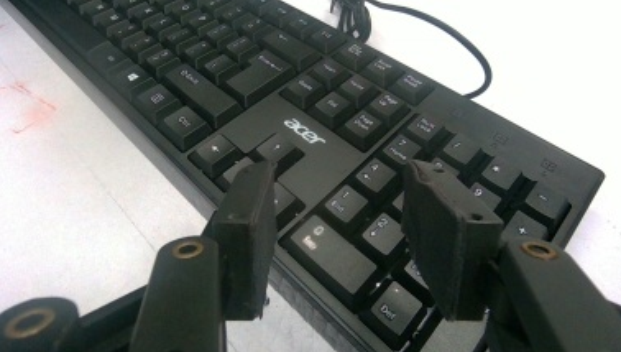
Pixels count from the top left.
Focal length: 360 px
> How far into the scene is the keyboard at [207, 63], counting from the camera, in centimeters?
19.2 centimeters or so.
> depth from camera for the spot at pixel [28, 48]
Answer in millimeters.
233 millimeters, roughly.
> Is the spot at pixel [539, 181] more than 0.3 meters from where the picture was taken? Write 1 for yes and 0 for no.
0
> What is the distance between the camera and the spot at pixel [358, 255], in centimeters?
Around 13.0 centimeters.
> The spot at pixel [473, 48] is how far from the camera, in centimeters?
Estimated at 17.7 centimeters.
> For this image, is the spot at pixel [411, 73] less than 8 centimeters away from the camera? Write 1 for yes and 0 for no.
0
